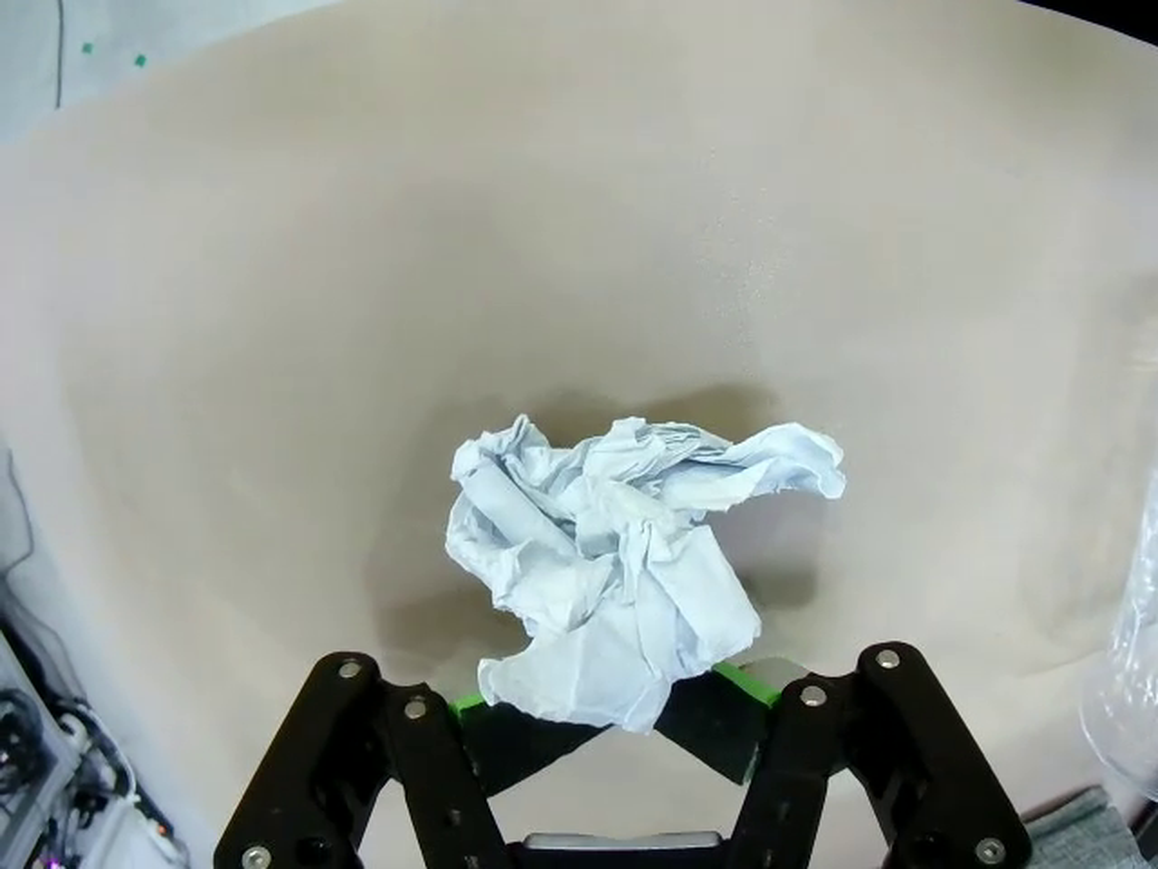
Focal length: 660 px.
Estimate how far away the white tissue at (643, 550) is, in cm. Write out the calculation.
Real size ≈ 5.3 cm
Edge pixels: (638, 730), (648, 424)
Apparent size = √((648 − 638)² + (730 − 424)²) = 306 px
Distance = focal length × real size ÷ apparent size = 660 × 5.3 ÷ 306 = 11.4 cm
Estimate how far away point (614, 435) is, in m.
0.112
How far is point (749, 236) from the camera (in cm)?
10.9
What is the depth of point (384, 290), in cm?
11.0
